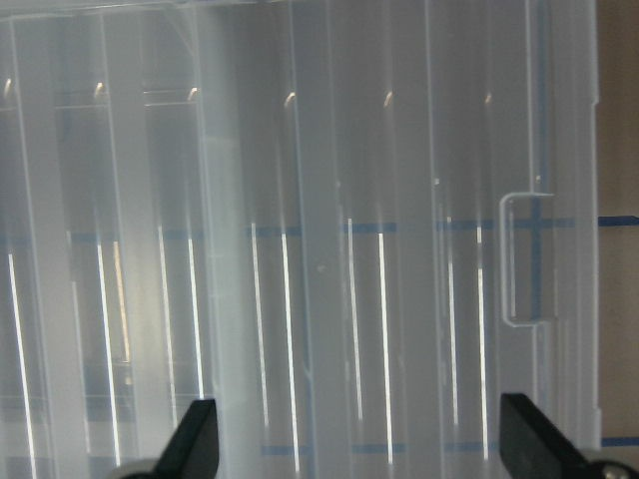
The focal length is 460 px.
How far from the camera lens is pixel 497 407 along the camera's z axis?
0.494 metres

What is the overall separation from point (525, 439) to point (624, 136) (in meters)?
0.454

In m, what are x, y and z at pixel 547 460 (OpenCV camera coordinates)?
(0.056, 0.054, 0.114)

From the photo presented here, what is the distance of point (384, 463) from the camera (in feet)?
1.650

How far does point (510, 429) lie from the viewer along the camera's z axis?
0.452 ft

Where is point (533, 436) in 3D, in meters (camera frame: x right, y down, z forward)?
(0.055, 0.052, 0.121)

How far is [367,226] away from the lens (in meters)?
0.483

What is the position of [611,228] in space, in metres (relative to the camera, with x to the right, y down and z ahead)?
(0.299, -0.012, 0.477)

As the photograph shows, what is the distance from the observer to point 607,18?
18.13 inches

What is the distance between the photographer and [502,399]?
5.71 inches

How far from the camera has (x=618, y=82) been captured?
1.527 feet

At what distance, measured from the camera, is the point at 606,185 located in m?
0.474

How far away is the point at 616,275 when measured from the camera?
1.578 feet
